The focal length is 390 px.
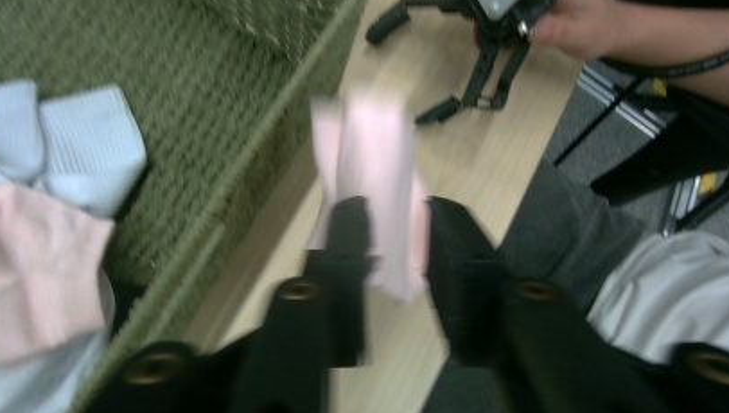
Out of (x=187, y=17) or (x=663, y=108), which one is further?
(x=663, y=108)

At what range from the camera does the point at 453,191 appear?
1.107 ft

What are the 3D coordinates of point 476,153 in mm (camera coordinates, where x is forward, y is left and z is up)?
(351, -101, 47)

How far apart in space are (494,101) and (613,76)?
4.330 ft

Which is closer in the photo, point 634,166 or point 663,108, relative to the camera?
point 634,166

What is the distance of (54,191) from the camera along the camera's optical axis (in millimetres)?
231

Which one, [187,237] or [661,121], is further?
[661,121]

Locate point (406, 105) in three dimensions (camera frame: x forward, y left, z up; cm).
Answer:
(34.2, -3.7, 8.9)

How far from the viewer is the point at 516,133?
0.37 m

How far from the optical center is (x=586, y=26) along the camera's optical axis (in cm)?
29.1

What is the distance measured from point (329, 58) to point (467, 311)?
0.601 feet

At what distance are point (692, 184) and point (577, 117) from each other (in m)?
0.47

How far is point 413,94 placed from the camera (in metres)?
0.35

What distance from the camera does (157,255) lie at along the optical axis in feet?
0.86

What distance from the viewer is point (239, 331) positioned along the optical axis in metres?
0.27

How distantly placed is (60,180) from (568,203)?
1.514ft

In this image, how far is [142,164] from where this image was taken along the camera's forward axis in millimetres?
262
